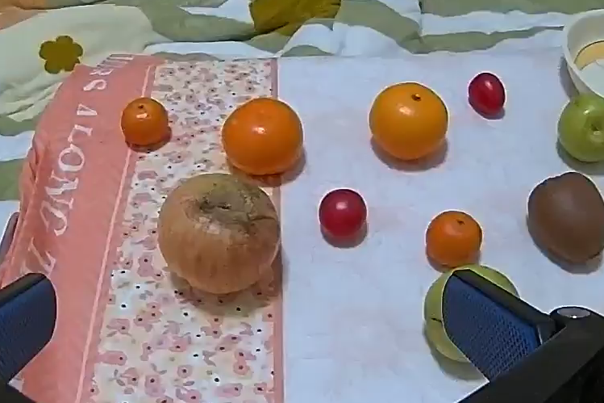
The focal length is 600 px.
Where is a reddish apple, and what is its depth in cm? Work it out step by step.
Position in the image: (342, 211)
Edges: (342, 189), (342, 241)
Span in pixels = 241 − 189 = 52 px
Real span ≈ 3.3 cm
Depth = focal length × real span / span in pixels = 600 × 3.3 / 52 = 38.1 cm
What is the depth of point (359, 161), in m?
0.442
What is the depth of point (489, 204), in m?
0.401
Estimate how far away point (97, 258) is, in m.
0.389
